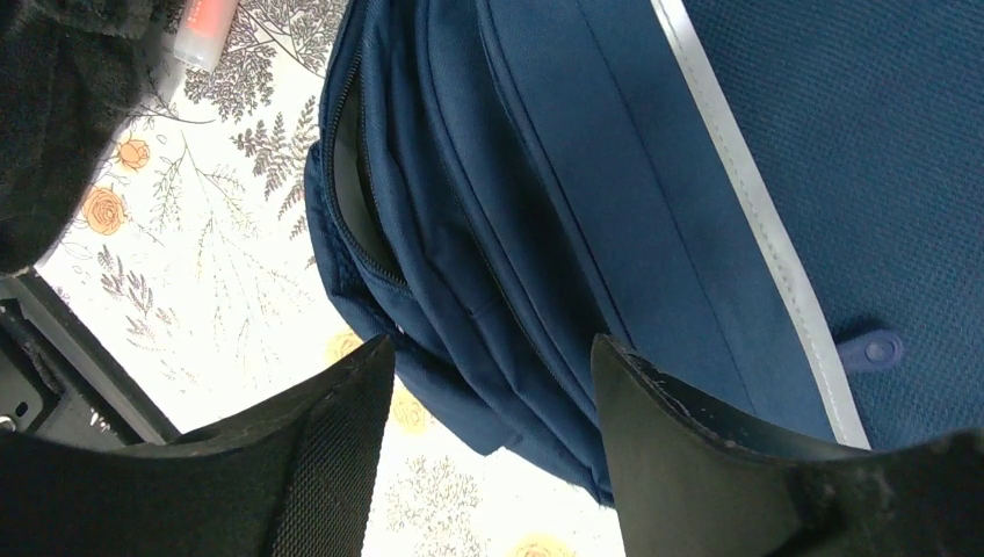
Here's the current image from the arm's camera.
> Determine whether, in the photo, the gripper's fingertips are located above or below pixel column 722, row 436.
above
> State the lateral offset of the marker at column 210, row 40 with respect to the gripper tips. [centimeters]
15.0 centimeters to the left
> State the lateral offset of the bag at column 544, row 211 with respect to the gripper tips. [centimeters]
1.7 centimeters to the right
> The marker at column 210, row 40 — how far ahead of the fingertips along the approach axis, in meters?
0.185 meters
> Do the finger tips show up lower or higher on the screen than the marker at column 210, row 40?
lower
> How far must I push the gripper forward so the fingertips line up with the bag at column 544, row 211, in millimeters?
46 millimeters
